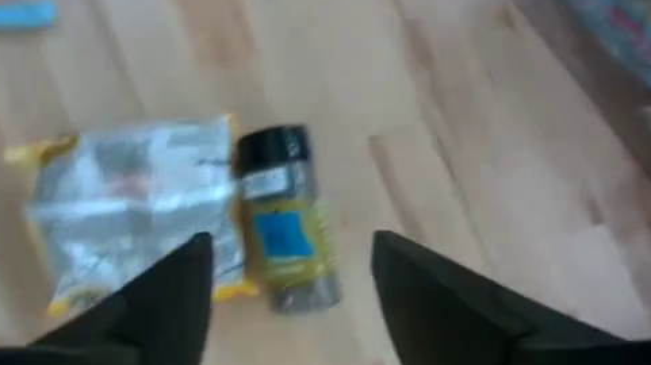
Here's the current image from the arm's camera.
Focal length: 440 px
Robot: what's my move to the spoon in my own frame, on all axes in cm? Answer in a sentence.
The arm brings its fingertips to the spoon by translating the gripper 16.5 cm to the left, 5.8 cm up and 20.8 cm forward.

